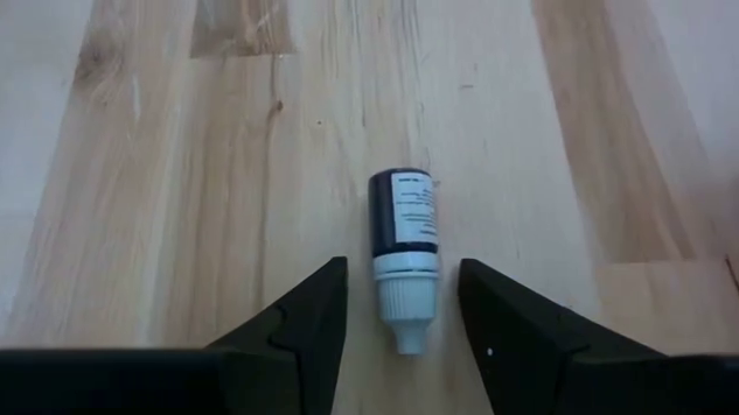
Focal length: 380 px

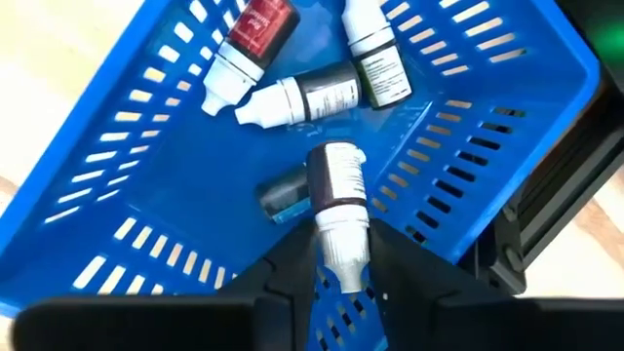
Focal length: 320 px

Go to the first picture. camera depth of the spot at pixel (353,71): 139 millimetres
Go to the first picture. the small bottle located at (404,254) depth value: 98 millimetres
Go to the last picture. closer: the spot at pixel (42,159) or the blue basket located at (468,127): the spot at pixel (42,159)
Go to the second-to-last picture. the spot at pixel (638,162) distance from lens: 121 millimetres
